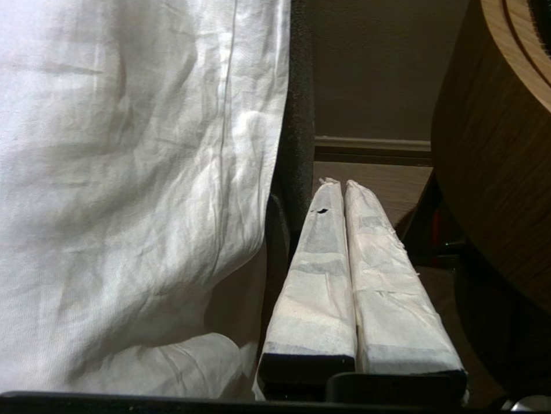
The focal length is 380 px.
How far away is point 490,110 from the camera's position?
243mm

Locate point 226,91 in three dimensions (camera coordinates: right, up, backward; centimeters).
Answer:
(-3.0, 7.2, -23.9)

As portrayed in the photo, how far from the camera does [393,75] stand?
678mm

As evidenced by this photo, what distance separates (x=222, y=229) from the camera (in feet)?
0.708

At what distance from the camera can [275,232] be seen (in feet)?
1.596

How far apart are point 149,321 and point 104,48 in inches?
4.96

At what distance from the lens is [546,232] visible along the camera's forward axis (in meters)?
0.237

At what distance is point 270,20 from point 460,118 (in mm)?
163

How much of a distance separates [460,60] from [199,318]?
0.263 m

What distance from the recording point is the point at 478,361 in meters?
0.679

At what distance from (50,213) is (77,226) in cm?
1.1

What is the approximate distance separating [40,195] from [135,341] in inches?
2.99

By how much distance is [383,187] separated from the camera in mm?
835

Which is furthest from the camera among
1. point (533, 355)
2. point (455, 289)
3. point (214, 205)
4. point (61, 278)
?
point (455, 289)

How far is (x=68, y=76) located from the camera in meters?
0.165

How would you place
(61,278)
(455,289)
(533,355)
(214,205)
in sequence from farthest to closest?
(455,289) > (533,355) > (214,205) > (61,278)

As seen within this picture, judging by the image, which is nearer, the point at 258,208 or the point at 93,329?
the point at 93,329

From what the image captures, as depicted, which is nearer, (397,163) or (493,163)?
(493,163)

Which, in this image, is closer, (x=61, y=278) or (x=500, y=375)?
(x=61, y=278)

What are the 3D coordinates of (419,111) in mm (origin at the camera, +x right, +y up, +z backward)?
(296, 196, -751)

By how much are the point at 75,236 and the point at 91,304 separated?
0.028 m

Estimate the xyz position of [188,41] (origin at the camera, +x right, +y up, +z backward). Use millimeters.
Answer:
(-49, 95, -223)

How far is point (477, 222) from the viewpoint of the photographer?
30.2cm
